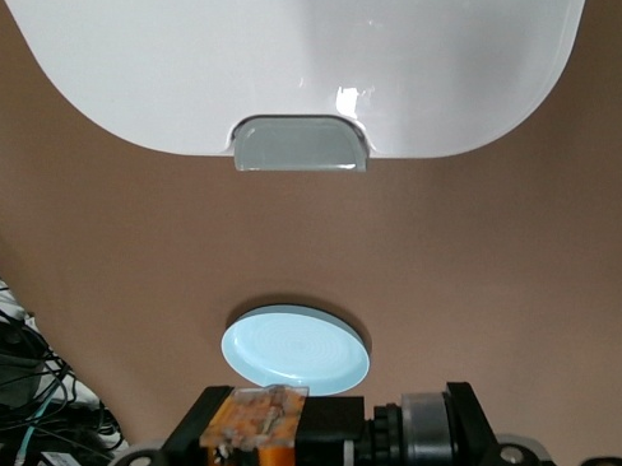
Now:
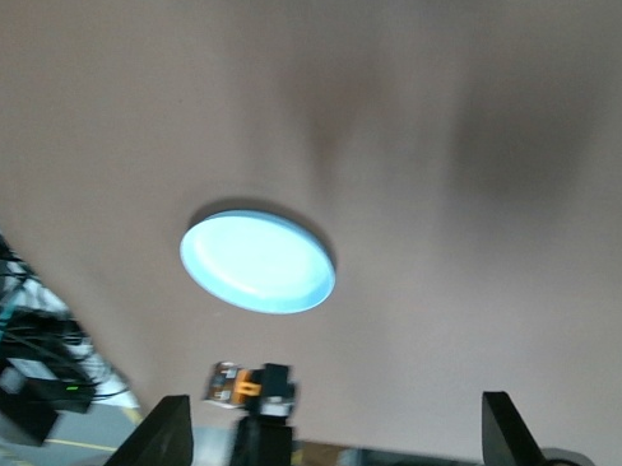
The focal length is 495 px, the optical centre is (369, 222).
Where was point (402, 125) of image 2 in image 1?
[434, 226]
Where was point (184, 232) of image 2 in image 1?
[225, 327]
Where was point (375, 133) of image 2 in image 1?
[409, 233]
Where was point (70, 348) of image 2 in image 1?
[103, 437]
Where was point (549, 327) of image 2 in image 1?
[578, 394]
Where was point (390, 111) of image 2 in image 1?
[423, 215]
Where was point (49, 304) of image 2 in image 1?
[81, 395]
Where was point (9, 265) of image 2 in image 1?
[48, 364]
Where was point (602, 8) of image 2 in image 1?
[613, 125]
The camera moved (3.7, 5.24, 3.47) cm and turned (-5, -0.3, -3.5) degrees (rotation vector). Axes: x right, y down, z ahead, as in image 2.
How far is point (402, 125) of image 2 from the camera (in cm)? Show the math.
Match in image 1: (434, 226)
Lens distortion: small
Corrected for the turn = (434, 226) rotated by (5, 0.3, 3.5) degrees = (438, 187)
Shift in y = 187 - 125 = 62 px
Pixels from centre = 187 - 222 = -35 px
Depth = (focal length * move down - pixels from centre * move ahead) / shift = (495 * 5.24 - (-35) * 3.47) / 62 = (2593.8 - (-121.45)) / 62 = 2715.25 / 62 = 43.8 cm
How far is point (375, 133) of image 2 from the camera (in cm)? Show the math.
Match in image 1: (409, 233)
Lens distortion: small
Corrected for the turn = (409, 233) rotated by (5, 0.3, 3.5) degrees = (412, 192)
Shift in y = 192 - 133 = 59 px
Pixels from centre = 192 - 222 = -30 px
Depth = (focal length * move down - pixels from centre * move ahead) / shift = (495 * 5.24 - (-30) * 3.47) / 59 = (2593.8 - (-104.1)) / 59 = 2697.9 / 59 = 45.7 cm
